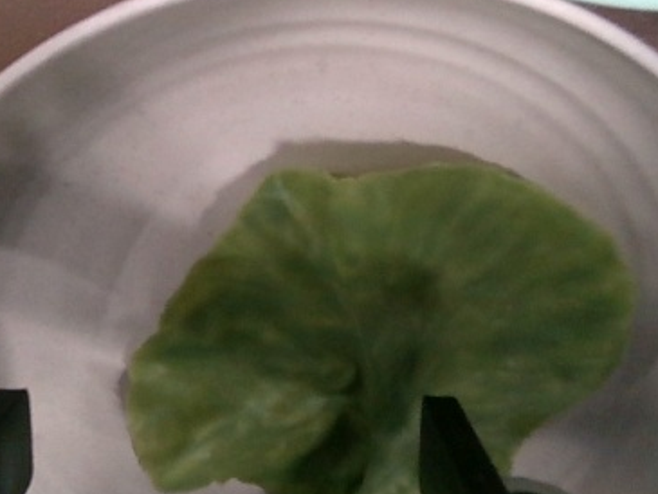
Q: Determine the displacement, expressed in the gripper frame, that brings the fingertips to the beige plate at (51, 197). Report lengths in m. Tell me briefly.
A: Approximately 0.04 metres left, 0.06 metres up and 0.01 metres back.
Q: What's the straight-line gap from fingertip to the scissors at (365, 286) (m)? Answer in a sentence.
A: I don't see the scissors anywhere in the frame.
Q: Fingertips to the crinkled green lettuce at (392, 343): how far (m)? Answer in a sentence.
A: The crinkled green lettuce at (392, 343) is 0.04 metres away.
